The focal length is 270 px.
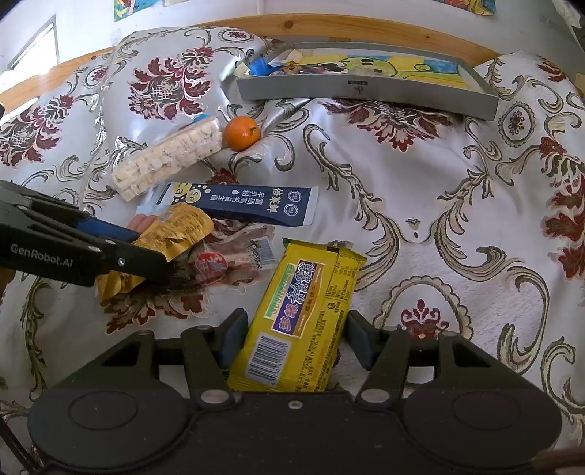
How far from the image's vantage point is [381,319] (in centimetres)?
15.2

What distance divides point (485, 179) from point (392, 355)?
224 millimetres

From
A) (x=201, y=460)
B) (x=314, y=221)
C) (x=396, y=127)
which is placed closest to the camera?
(x=201, y=460)

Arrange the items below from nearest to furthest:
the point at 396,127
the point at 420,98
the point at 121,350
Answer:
the point at 121,350, the point at 396,127, the point at 420,98

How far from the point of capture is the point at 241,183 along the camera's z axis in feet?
0.87

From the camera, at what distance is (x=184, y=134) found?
24.0 centimetres

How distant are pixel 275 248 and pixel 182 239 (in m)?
0.07

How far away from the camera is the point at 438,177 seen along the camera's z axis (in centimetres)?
22.7

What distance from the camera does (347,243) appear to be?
0.21 metres

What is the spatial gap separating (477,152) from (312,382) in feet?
0.93

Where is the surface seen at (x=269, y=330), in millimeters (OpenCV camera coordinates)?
(-13, 39, 130)

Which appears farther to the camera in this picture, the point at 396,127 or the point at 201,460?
the point at 396,127

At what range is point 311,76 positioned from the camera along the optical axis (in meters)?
0.29

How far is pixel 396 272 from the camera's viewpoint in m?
0.18

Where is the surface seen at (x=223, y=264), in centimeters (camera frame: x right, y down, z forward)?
(-5.2, 0.9, 19.1)

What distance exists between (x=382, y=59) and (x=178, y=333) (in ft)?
1.83

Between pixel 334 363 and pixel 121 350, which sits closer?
pixel 121 350

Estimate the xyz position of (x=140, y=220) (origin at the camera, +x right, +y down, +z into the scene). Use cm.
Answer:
(-14.7, -2.9, 22.7)

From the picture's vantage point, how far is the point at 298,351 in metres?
0.12

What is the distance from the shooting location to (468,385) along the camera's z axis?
0.170 ft

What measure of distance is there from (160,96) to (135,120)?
7.5cm

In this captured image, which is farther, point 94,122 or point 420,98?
point 94,122

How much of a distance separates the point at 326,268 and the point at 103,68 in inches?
22.30
